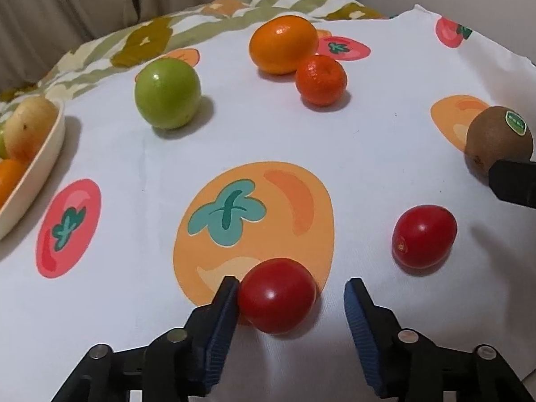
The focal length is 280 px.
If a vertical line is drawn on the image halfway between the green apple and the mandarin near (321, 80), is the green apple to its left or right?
left
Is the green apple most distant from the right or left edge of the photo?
right
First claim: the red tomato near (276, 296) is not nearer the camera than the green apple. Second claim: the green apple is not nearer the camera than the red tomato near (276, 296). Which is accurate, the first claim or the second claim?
the second claim
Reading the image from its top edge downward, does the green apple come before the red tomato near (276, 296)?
yes
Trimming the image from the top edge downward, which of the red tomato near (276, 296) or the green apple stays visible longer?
the red tomato
